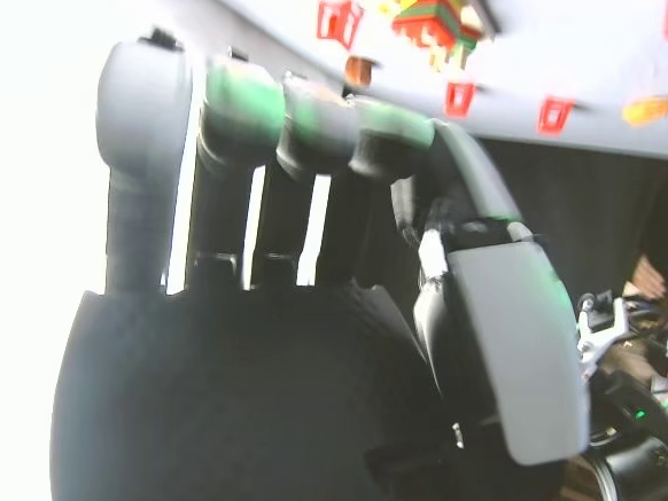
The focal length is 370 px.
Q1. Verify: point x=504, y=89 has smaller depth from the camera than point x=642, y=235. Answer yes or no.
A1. Yes.

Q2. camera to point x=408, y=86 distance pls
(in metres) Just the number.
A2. 0.593

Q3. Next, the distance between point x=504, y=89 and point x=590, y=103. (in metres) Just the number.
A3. 0.121

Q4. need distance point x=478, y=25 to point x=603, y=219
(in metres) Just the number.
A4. 0.862

